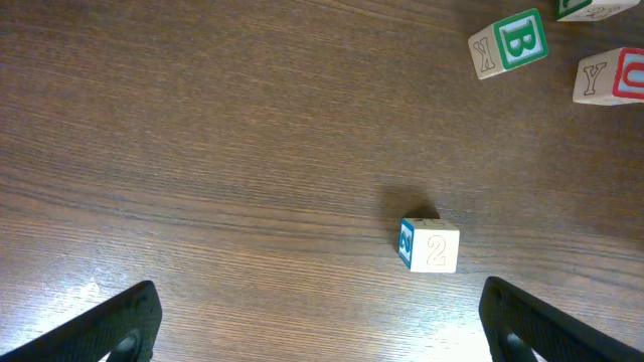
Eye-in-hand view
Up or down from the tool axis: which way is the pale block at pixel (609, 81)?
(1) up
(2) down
1
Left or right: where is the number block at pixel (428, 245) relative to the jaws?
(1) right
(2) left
1
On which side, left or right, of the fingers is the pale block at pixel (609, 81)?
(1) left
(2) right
2
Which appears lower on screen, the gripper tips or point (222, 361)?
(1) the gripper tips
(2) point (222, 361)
2
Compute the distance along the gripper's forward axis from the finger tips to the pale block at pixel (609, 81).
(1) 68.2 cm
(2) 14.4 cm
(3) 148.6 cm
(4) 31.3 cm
2
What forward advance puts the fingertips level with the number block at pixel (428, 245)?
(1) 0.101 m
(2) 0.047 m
1
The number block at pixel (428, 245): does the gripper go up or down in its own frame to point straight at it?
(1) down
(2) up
1
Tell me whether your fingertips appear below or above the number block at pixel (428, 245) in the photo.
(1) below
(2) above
1
